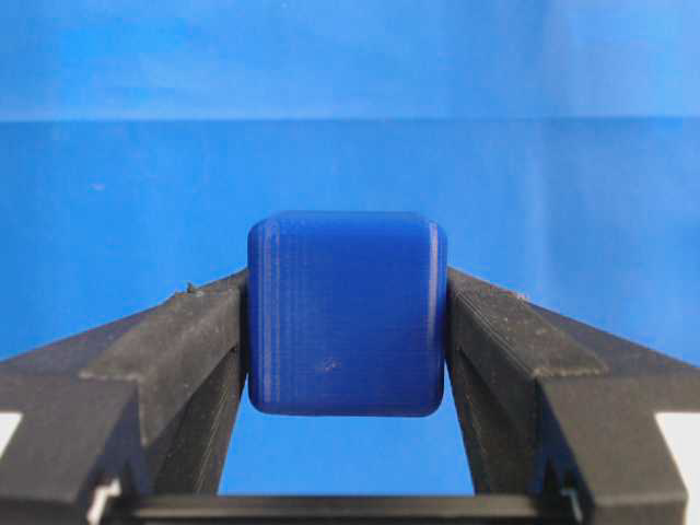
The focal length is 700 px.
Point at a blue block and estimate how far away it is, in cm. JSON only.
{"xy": [348, 284], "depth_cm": 13.5}
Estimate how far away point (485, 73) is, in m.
0.398
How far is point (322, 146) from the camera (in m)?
0.398
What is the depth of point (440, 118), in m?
0.398
